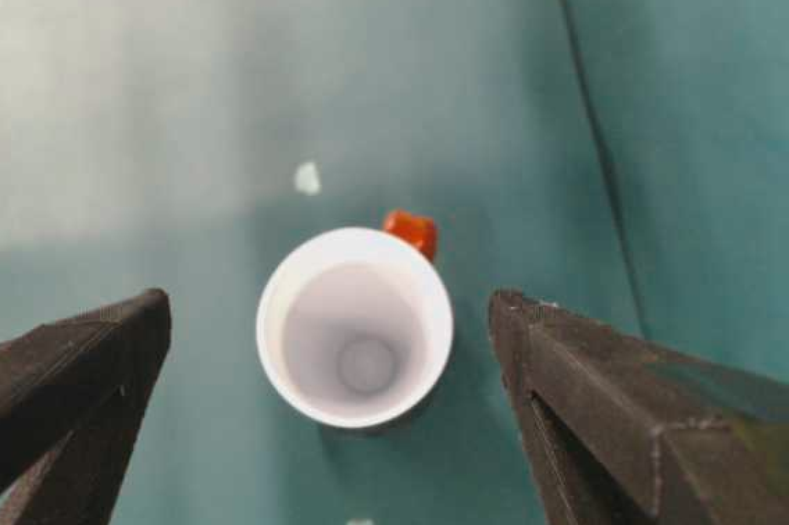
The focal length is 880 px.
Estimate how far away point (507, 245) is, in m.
0.443
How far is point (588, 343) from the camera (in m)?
0.092
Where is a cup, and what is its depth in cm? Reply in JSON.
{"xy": [357, 328], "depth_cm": 41.3}
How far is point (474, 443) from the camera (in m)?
0.419
